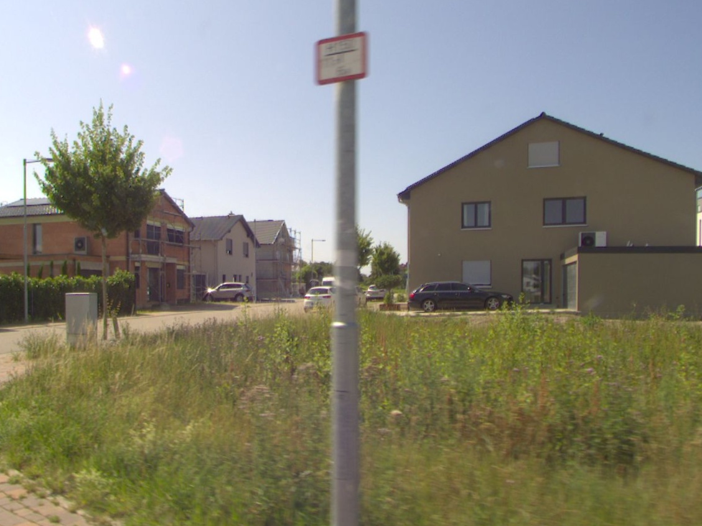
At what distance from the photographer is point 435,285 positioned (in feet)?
100

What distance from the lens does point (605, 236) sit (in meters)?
30.7

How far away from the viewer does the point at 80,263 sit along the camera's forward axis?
105ft

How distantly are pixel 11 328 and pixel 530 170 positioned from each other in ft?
81.8

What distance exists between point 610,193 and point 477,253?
257 inches

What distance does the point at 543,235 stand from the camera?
3207 centimetres

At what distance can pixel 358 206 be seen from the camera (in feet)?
9.49

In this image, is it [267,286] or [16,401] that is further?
[267,286]

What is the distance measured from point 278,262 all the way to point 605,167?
41.0m

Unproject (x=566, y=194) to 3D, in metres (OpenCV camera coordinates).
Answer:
(10.30, -3.13, 31.97)

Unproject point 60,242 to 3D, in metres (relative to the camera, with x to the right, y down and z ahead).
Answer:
(-18.96, -1.32, 37.81)

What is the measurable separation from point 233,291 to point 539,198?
25683 mm

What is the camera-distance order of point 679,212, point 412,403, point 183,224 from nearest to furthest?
1. point 412,403
2. point 679,212
3. point 183,224

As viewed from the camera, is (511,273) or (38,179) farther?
(511,273)

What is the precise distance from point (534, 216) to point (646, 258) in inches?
279

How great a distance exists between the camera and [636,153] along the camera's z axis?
104ft

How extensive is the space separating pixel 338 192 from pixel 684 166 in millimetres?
31967

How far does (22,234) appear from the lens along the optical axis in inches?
1512

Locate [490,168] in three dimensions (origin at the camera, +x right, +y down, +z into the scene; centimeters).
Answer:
(688, -456, 3271)

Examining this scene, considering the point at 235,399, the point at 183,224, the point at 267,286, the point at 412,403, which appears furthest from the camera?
the point at 267,286

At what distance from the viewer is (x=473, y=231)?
107 feet

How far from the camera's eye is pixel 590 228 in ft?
104

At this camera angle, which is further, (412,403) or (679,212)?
(679,212)
